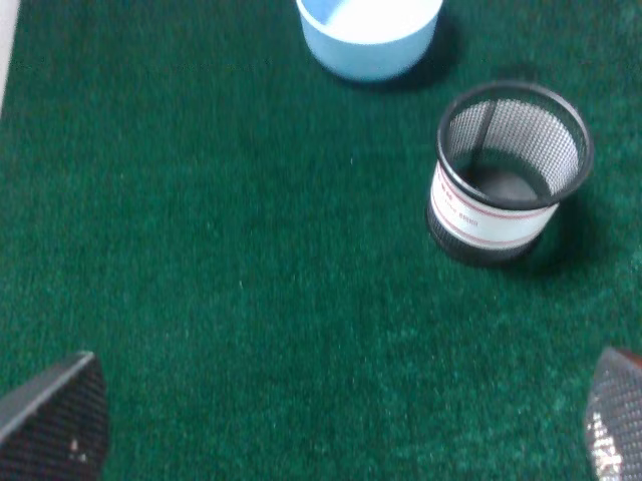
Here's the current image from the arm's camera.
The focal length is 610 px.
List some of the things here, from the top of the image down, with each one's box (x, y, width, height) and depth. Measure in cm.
1. light blue bowl: [296, 0, 146, 82]; 44.7 cm
2. black mesh pen holder: [426, 81, 167, 185]; 42.1 cm

